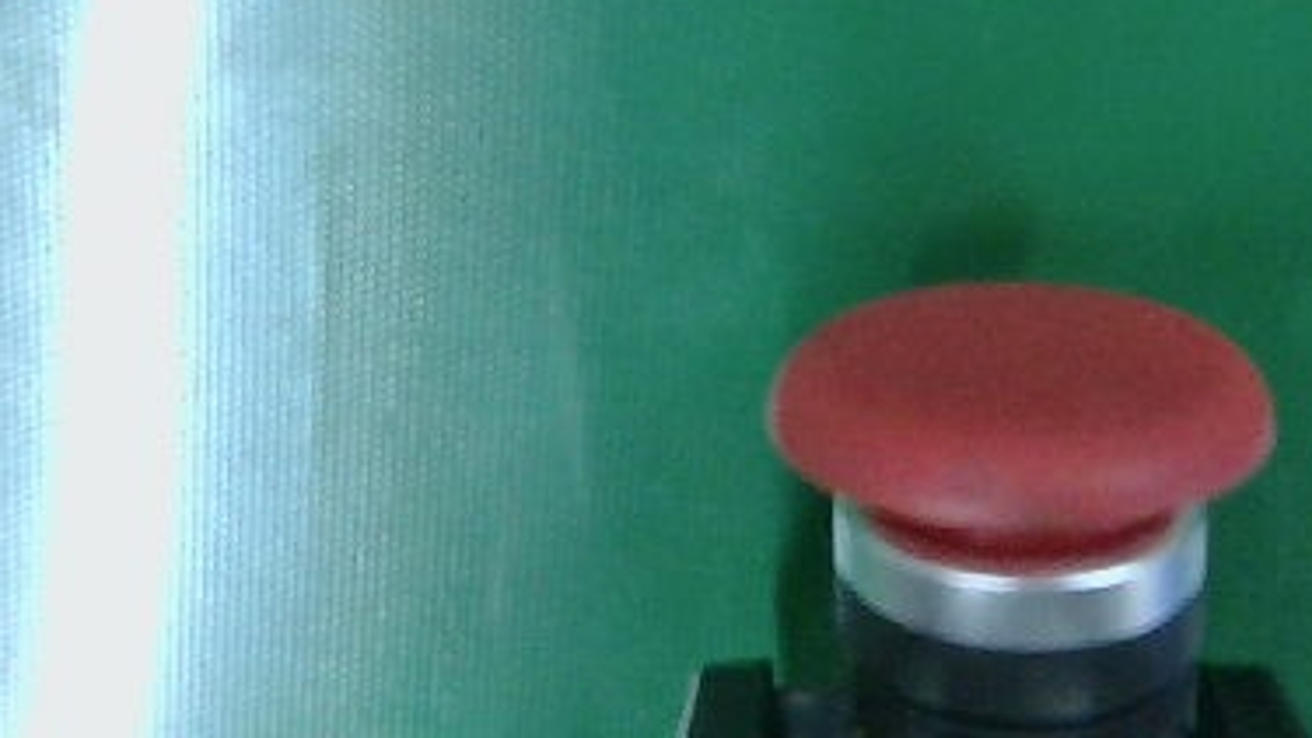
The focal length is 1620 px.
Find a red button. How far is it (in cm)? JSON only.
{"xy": [1016, 424], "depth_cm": 12.7}
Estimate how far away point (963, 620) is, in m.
0.125
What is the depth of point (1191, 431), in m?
0.128
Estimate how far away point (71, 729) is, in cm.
16.3
